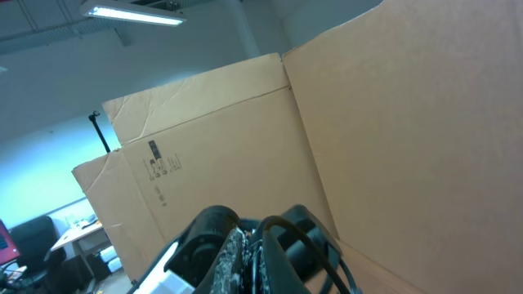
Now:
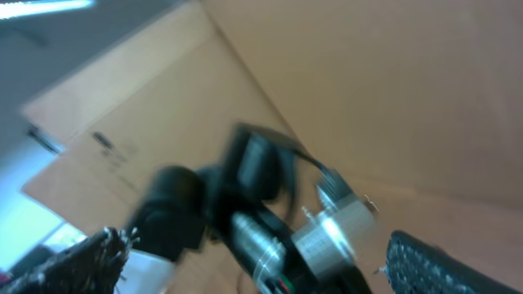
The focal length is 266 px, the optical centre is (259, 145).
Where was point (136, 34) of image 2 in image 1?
[217, 69]
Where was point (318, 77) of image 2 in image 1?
[372, 162]
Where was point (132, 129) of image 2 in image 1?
[183, 148]
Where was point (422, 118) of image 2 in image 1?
[472, 241]
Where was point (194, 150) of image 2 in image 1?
[228, 185]
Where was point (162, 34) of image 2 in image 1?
[238, 75]
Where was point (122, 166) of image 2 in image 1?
[161, 178]
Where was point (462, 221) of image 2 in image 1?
out of view
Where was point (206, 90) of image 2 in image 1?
[259, 134]
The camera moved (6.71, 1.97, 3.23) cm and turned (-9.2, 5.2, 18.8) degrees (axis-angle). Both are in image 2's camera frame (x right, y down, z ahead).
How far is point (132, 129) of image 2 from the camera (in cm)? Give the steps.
In image 1: (183, 148)
Lens distortion: small
Without the rotation = (183, 148) rotated by (9.2, -5.2, -18.8) degrees = (154, 135)
Shift in x = 154 - 132 = 22 px
Pixels from centre = 154 - 259 = -105 px
Depth = (focal length * move right - pixels from centre * move ahead) / shift = (266 * 6.71 - (-105) * 3.23) / 22 = (1784.86 - (-339.15)) / 22 = 2124.01 / 22 = 96.5 cm
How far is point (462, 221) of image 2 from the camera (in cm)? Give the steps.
In image 1: out of view, so can't triangulate
Depth ≈ 58.8 cm
